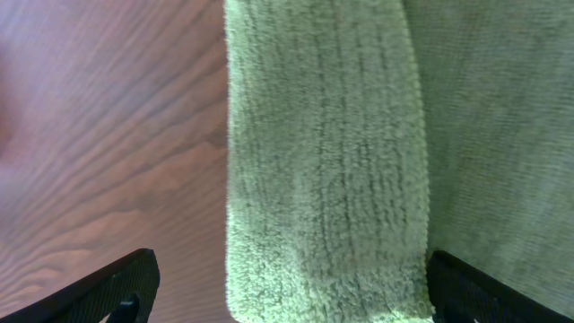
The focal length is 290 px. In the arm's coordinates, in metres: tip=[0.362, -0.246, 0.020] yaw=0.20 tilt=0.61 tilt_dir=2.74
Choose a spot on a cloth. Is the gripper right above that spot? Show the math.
Cloth: pixel (327, 203)
Where the gripper would land: (305, 249)
Gap right in the image ≈ 0.007 m
Gap up in the image ≈ 0.018 m
Image right, in the arm's axes = (cos(yaw), sin(yaw)) = (cos(0.20), sin(0.20)) = (0.980, 0.199)
Image up, in the arm's axes = (-sin(yaw), cos(yaw)) = (-0.199, 0.980)
Move = gap right × image right + gap up × image up = 0.007 × (0.980, 0.199) + 0.018 × (-0.199, 0.980) = (0.003, 0.019) m
Target = tip + move = (0.362, -0.246) + (0.003, 0.019) = (0.365, -0.227) m
Length of the move = √(0.003² + 0.019²) = 0.019 m
Lined up (within 0.02 m)? 0.019 < 0.02, so yes
